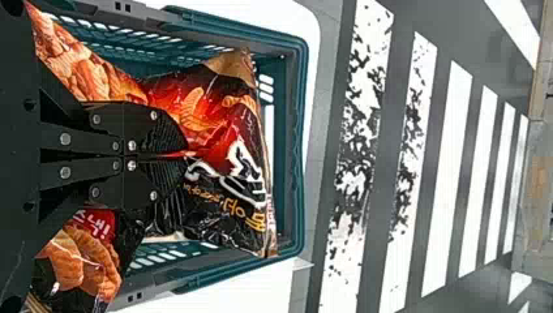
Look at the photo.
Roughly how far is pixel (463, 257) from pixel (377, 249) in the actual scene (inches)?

77.2 in

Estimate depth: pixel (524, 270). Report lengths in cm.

472.0 cm

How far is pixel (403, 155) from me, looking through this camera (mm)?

2208 mm

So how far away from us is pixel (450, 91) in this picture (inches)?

104.6 in

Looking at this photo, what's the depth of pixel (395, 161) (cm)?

214.0 cm

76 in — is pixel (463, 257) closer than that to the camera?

no

